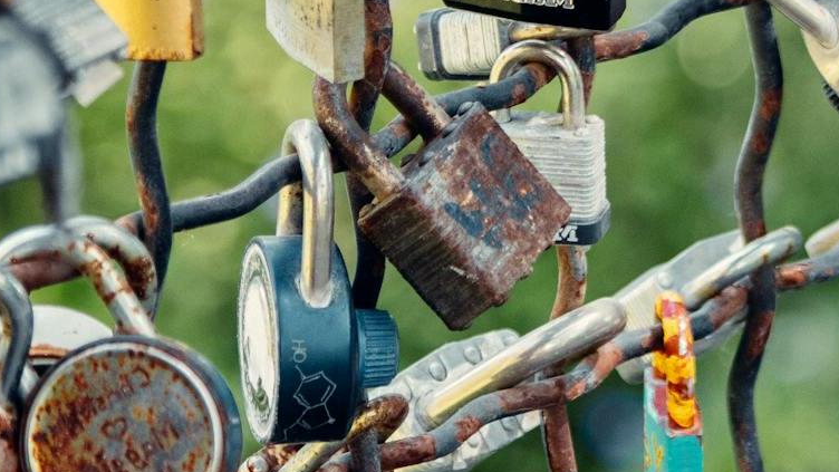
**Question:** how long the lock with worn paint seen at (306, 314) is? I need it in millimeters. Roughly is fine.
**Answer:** roughly 71 mm

